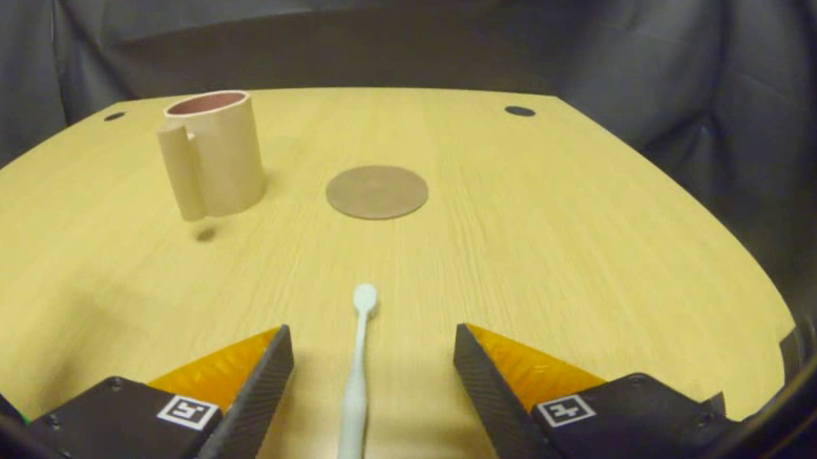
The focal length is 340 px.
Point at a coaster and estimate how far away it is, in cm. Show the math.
Location: (370, 190)
Endpoints: (327, 192), (427, 192)
Apparent span = 427 - 327 = 100 px
True span ~ 9.2 cm
Depth = focal length * true span / apparent span = 340 * 9.2 / 100 = 31.3 cm
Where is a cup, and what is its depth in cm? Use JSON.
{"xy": [207, 136], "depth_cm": 23.4}
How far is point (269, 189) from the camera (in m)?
0.314
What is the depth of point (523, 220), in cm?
26.1
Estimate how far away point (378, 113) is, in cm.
52.3
